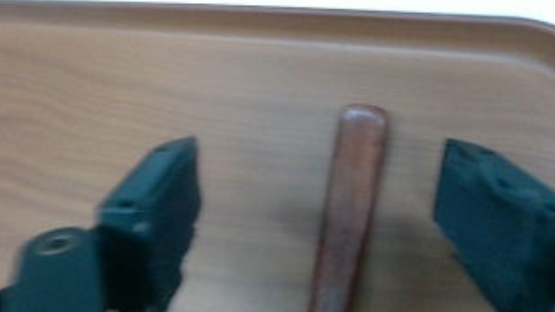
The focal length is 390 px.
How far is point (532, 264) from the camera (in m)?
0.07
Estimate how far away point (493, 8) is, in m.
0.14
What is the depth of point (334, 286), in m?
0.12
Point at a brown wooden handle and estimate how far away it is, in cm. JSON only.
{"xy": [359, 143], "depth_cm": 13.2}
